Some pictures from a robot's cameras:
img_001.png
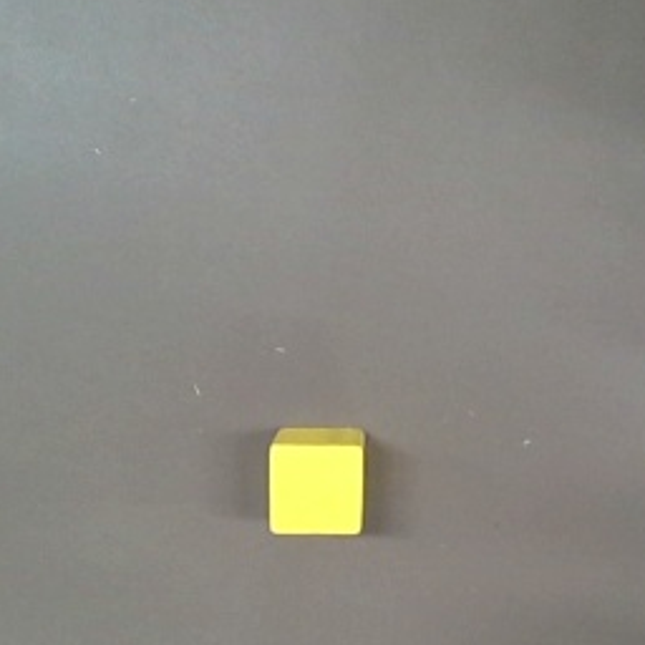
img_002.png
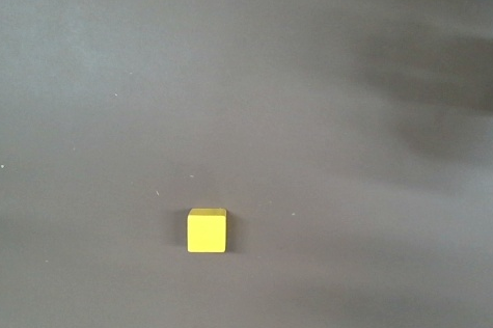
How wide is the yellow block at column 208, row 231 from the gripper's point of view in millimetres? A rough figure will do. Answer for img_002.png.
about 51 millimeters

